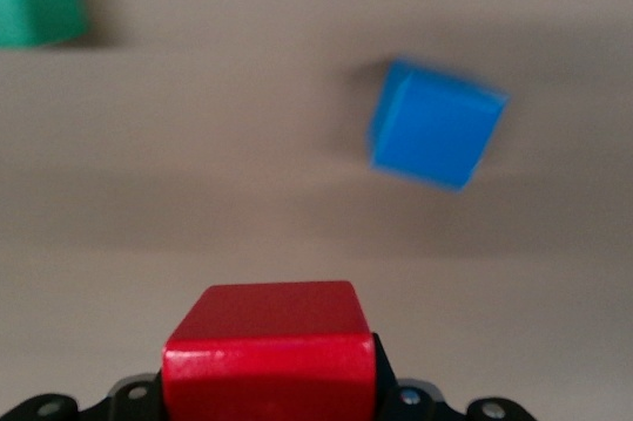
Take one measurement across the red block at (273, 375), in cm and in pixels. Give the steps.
Physical size ≈ 5.3 cm
Edge pixels: (162, 375), (375, 375)
Size in pixels = 375 − 162 = 213 px
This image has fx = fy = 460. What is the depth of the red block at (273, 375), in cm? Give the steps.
Depth = focal length × physical size / size in pixels = 460 × 5.3 / 213 = 11.4 cm
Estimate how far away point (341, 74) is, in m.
0.251
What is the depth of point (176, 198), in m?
0.289
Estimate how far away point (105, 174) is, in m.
0.285
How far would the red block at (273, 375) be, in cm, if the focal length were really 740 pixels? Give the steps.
Depth = focal length × physical size / size in pixels = 740 × 5.3 / 213 = 18.4 cm
